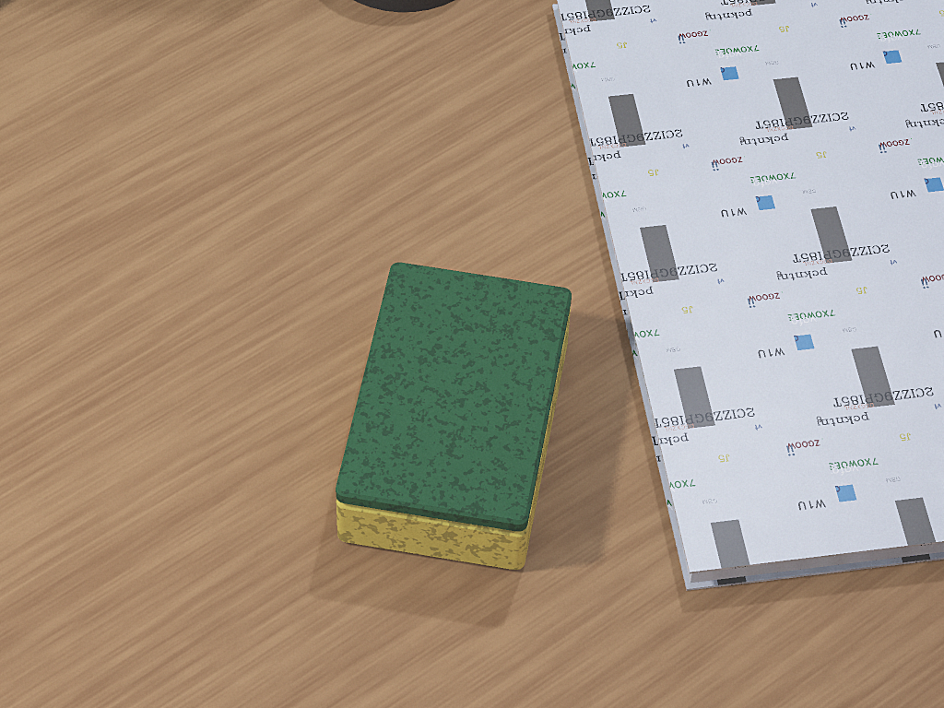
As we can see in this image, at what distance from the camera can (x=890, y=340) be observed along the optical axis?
849 millimetres

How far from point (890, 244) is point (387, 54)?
19.2 centimetres

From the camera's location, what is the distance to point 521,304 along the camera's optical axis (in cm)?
83.2

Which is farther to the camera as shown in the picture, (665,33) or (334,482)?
(665,33)

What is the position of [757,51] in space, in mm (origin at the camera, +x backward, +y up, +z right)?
(-921, 106, 100)

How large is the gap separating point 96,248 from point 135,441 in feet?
0.260

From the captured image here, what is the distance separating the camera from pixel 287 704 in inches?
30.74

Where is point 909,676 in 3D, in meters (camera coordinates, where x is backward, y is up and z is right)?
(-0.791, -0.097, 0.131)

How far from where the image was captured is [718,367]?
2.761 ft

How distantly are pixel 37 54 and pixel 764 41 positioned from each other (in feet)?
0.840

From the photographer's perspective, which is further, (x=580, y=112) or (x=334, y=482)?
(x=580, y=112)

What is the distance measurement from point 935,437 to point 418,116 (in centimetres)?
21.6

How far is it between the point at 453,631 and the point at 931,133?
0.822 feet

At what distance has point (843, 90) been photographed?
0.911 m

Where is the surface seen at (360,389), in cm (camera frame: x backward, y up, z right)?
(-81.3, -1.1, -3.4)

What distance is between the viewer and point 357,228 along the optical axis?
88.6 centimetres

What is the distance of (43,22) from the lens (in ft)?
3.076

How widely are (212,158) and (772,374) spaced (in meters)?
0.209

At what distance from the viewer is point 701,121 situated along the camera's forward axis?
0.902 metres

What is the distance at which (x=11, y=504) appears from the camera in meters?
0.820
